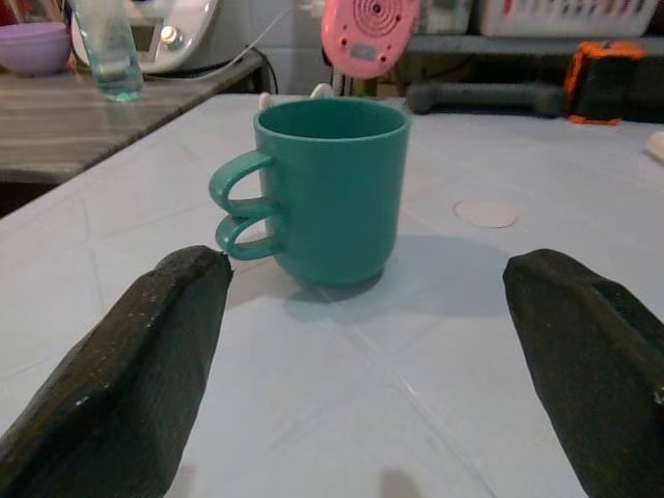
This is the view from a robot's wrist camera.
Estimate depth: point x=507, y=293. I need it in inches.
Approximately 4.1 inches.

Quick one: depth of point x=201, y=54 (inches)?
Estimated at 30.1 inches.

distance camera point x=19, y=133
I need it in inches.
The camera is 20.4 inches from point x=19, y=133.

